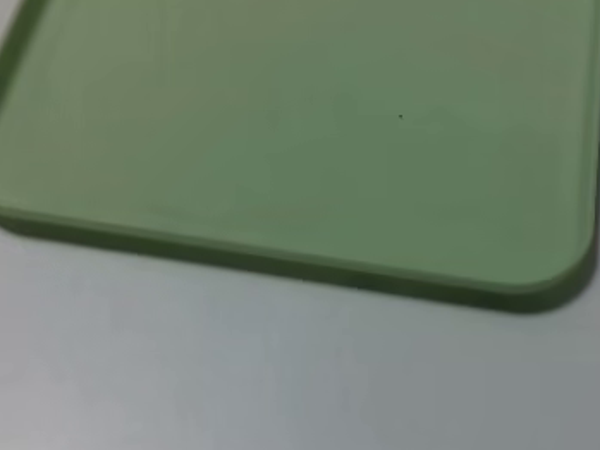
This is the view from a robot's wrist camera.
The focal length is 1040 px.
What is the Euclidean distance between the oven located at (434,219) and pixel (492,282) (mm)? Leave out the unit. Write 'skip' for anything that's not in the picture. skip
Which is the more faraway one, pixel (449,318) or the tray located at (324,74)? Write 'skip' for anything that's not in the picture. tray located at (324,74)
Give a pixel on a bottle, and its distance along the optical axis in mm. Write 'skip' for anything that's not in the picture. skip
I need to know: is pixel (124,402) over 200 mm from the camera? Yes
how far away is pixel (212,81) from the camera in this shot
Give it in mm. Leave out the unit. 459
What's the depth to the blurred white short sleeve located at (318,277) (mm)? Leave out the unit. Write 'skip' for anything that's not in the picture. skip
